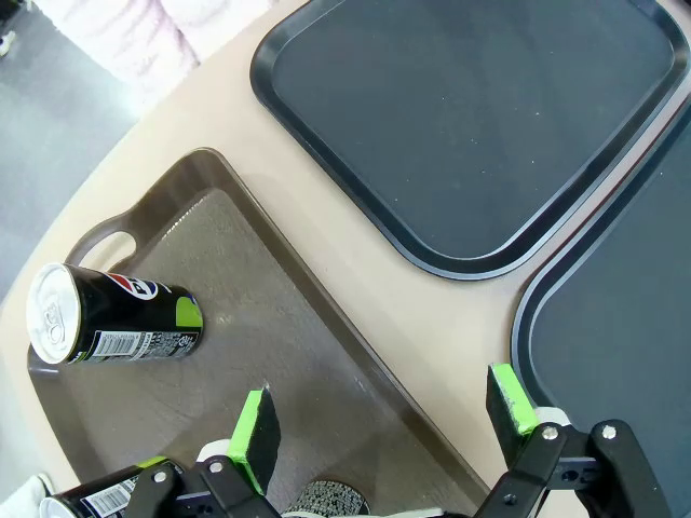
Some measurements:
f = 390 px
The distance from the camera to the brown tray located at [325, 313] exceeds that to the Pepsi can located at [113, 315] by 7.6 cm.
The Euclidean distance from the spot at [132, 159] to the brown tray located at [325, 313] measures 22.6 cm.
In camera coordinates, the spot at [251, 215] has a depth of 26.6 cm.
